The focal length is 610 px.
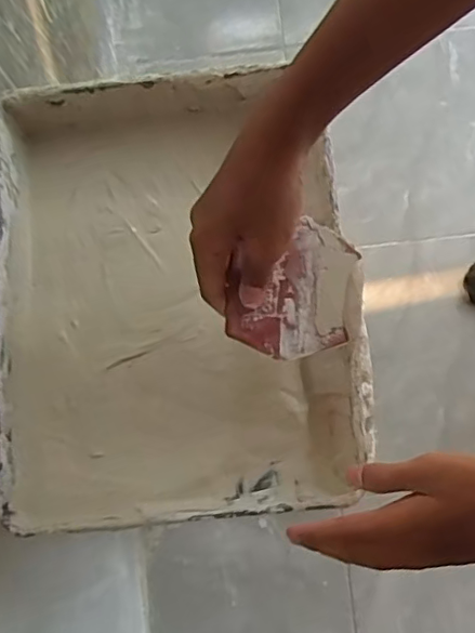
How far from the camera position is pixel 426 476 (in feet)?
1.198

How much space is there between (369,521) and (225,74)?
0.364 m

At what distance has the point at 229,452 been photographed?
47.6 centimetres

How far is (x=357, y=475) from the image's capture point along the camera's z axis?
395 millimetres

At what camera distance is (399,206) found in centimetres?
101.6

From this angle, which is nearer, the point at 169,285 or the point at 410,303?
the point at 169,285

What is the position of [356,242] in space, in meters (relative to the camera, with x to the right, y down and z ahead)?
(0.200, -0.123, 1.002)

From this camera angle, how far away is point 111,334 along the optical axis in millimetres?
510

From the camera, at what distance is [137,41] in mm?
1131

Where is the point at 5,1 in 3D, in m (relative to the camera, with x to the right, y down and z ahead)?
(-0.246, -0.337, 0.683)

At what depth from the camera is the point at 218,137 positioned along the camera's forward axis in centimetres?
54.0

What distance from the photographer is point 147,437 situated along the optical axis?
1.591 feet

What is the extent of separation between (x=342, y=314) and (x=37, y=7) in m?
0.601

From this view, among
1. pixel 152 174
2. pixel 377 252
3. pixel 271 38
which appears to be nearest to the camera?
pixel 152 174

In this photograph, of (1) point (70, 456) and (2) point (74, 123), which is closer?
(1) point (70, 456)

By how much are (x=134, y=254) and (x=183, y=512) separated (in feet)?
0.710

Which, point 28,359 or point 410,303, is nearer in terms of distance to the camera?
point 28,359

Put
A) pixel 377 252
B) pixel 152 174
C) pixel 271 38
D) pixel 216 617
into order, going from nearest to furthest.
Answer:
pixel 152 174 < pixel 216 617 < pixel 377 252 < pixel 271 38

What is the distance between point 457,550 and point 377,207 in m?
0.735

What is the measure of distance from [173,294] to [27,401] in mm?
142

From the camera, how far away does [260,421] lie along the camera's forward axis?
47.8cm

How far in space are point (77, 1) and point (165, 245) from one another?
1.932 feet

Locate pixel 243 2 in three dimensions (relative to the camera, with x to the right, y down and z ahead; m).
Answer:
(0.015, -0.588, 1.153)
